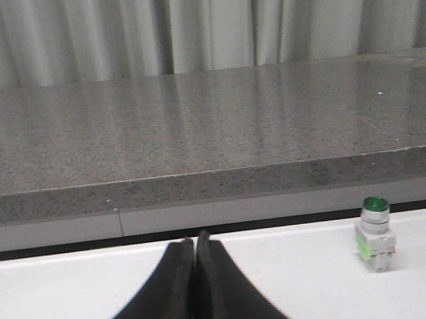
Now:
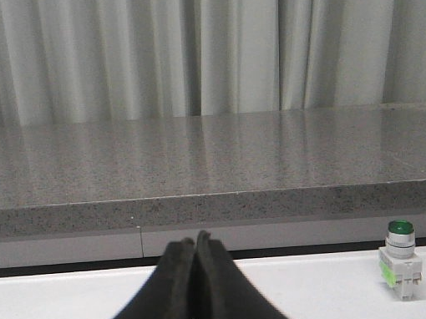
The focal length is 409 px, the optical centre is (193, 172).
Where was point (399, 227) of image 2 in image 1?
[374, 204]
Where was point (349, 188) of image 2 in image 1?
[325, 161]
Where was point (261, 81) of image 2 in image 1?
[235, 35]
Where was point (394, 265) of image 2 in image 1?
[369, 241]
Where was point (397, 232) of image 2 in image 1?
[372, 209]
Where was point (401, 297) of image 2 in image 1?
[375, 269]
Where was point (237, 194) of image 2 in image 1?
[214, 172]
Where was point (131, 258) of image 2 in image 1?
[110, 238]
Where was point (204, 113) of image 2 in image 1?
[177, 71]
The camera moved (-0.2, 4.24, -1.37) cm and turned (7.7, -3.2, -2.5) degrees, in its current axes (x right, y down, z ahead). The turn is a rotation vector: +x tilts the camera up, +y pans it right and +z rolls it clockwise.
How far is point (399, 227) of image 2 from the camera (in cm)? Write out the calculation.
Match in image 1: (374, 204)
Lens distortion: small
Without the rotation = (374, 204) rotated by (-7.7, 3.2, 2.5) degrees = (403, 271)
Shift in y = 271 - 227 = 44 px
Pixels from centre = 271 - 172 = 99 px
Depth = (focal length * move down - pixels from centre * move ahead) / shift = (409 * 4.24 - 99 * (-1.37)) / 44 = (1734.16 - (-135.63)) / 44 = 1869.79 / 44 = 42.5 cm
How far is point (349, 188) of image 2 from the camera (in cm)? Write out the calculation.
Match in image 1: (325, 161)
Lens distortion: small
Without the rotation = (325, 161) rotated by (-7.7, 3.2, 2.5) degrees = (351, 223)
Shift in y = 223 - 188 = 35 px
Pixels from centre = 223 - 172 = 51 px
Depth = (focal length * move down - pixels from centre * move ahead) / shift = (409 * 4.24 - 51 * (-1.37)) / 35 = (1734.16 - (-69.87)) / 35 = 1804.03 / 35 = 51.5 cm
